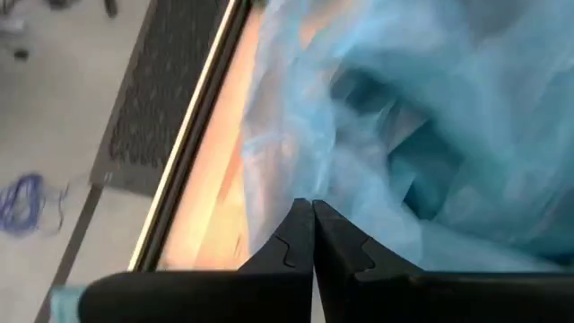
The z-distance from the camera to the point at (6, 110) is 163.5 cm.
The camera is separated from the point at (228, 295) by 3.5 cm.
The depth gap between the point at (163, 67) and the farther point at (63, 260) is 60.9 cm.
The camera sees the point at (392, 242) at a depth of 14.0 cm.
Weighing the point at (115, 14) against the point at (117, 106) for camera distance, the nearer is the point at (117, 106).
Straight-line distance, the point at (392, 242) to the point at (163, 67): 74.3 cm.
